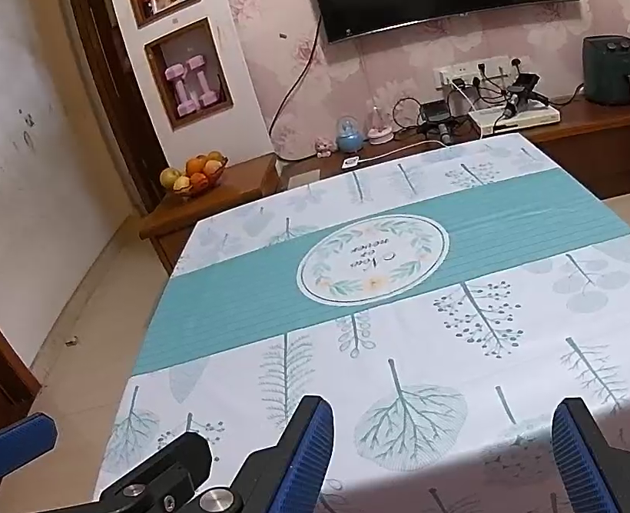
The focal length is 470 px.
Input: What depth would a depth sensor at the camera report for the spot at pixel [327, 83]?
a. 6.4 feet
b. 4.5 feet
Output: a
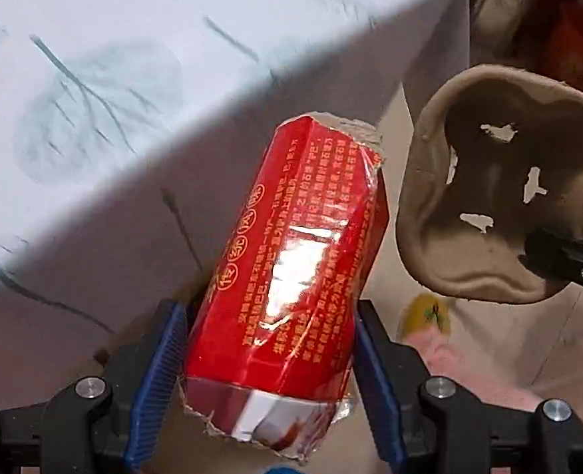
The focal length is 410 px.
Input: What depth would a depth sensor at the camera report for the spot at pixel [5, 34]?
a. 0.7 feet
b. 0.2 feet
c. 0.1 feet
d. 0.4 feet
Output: a
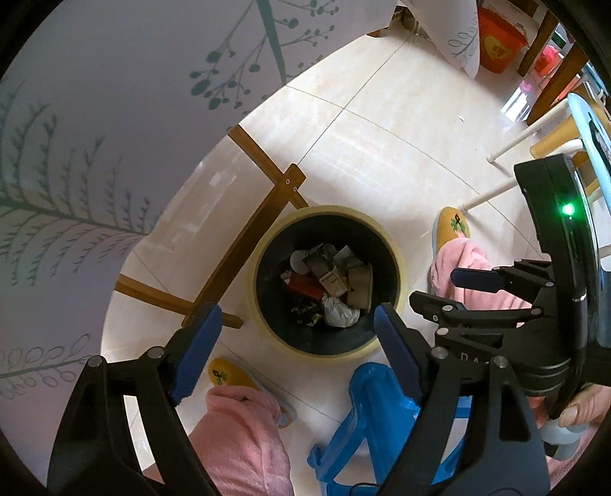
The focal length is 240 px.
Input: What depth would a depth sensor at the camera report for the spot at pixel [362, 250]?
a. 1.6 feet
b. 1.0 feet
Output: a
